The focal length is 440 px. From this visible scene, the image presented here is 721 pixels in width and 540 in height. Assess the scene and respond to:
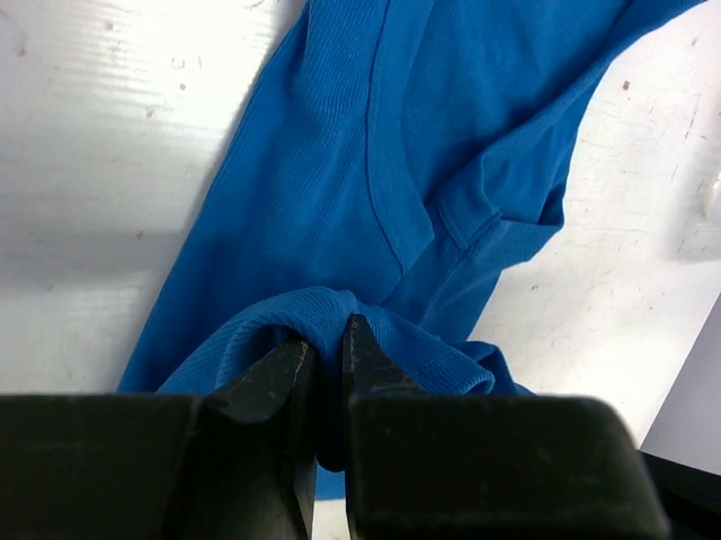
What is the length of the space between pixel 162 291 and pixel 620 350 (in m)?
0.45

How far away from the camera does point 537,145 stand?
9.29 inches

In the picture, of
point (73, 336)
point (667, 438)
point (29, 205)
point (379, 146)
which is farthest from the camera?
point (667, 438)

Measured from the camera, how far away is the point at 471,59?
0.19 m

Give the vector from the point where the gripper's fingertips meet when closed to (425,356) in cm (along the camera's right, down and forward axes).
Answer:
(3.2, 1.3, 1.4)

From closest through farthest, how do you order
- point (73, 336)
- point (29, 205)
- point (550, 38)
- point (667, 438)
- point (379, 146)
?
point (29, 205) < point (73, 336) < point (379, 146) < point (550, 38) < point (667, 438)

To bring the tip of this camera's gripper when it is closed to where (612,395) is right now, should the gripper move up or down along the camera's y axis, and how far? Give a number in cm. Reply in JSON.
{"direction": "down", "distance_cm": 11.9}

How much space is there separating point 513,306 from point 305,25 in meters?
0.23

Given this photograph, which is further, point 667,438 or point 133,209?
point 667,438

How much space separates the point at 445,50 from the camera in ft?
0.61

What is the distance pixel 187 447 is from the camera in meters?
0.04

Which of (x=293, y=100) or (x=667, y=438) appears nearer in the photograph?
(x=293, y=100)

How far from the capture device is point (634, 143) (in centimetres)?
30.7

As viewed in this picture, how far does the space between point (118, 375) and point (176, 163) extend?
0.288 ft

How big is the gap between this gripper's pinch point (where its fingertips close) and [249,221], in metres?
0.06

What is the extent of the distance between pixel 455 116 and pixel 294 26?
0.09 m

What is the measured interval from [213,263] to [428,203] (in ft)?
0.35

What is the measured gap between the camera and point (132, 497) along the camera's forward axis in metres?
0.03

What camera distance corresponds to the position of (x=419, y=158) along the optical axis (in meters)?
0.21

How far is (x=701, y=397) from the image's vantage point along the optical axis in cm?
61.6

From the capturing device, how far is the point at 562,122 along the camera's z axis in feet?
0.79

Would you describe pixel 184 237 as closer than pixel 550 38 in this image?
Yes

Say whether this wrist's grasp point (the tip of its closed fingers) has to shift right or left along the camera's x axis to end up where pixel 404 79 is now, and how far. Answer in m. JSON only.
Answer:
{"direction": "right", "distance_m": 0.027}

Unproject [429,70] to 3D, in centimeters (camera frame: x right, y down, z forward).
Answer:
(3.3, -8.8, 18.9)

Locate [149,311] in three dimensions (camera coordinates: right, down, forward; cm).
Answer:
(-7.9, 1.4, 17.2)

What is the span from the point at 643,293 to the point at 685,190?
100 mm

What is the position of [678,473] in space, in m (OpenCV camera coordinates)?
(0.137, 0.084, 0.184)
